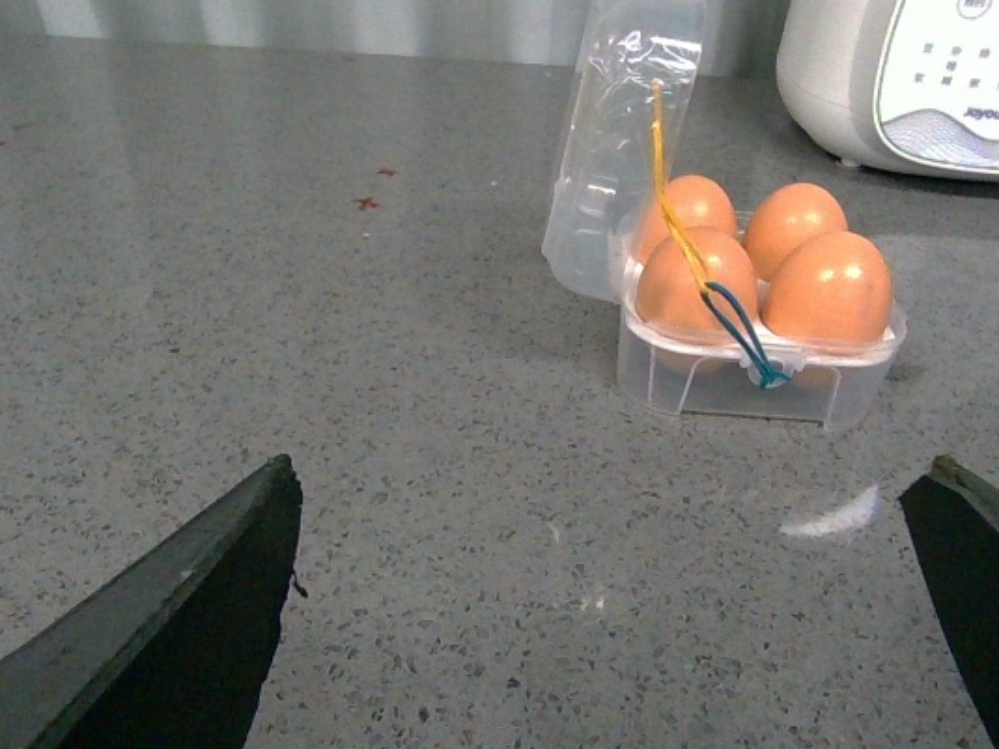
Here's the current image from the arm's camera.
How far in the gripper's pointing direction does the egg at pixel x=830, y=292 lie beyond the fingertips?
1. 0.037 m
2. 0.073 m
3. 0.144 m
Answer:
3
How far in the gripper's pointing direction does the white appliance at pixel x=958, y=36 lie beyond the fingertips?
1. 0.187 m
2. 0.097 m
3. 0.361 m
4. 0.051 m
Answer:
3
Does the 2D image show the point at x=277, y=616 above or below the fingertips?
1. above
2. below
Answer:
2
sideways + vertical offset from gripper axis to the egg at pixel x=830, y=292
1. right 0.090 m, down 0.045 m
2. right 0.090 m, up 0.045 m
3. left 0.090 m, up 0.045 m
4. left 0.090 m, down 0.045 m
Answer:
1
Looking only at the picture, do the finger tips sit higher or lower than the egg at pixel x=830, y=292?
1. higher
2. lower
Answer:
2
